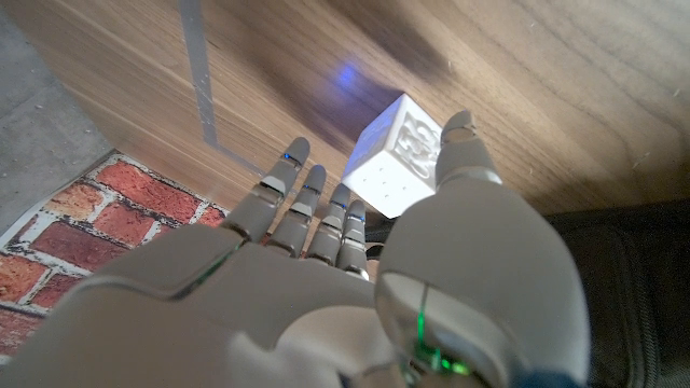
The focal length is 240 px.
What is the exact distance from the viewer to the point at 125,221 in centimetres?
47.0

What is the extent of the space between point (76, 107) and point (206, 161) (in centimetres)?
21.7

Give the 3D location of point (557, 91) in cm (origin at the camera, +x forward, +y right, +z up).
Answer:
(13.2, 11.6, 5.7)

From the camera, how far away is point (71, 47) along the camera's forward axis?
25.9cm

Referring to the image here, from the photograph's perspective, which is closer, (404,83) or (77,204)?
(404,83)

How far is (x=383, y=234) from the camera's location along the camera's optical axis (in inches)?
11.63

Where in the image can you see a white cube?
(394,160)

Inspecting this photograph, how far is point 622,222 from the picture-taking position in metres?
0.17

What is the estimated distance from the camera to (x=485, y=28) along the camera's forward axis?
4.82 inches

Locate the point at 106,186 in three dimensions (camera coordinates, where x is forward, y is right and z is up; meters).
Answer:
(0.458, -0.465, 0.027)

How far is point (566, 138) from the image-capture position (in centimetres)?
15.1

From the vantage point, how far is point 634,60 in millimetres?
112

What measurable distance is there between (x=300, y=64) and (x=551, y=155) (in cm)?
18.6

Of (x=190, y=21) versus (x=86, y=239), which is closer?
(x=190, y=21)

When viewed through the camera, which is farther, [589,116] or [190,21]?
[190,21]

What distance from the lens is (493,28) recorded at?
0.399 feet

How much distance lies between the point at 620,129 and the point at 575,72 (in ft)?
0.15

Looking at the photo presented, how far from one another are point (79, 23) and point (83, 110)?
0.23m
